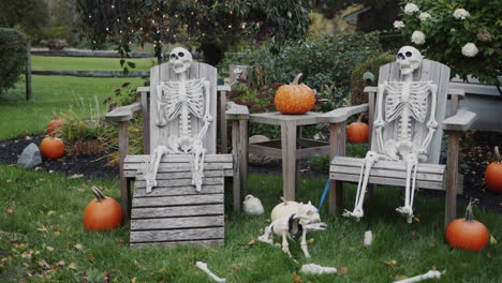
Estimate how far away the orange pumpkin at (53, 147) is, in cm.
588.3
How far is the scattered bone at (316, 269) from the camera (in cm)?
306.8
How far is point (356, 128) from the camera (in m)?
5.910
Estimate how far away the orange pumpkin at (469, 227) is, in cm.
337.3
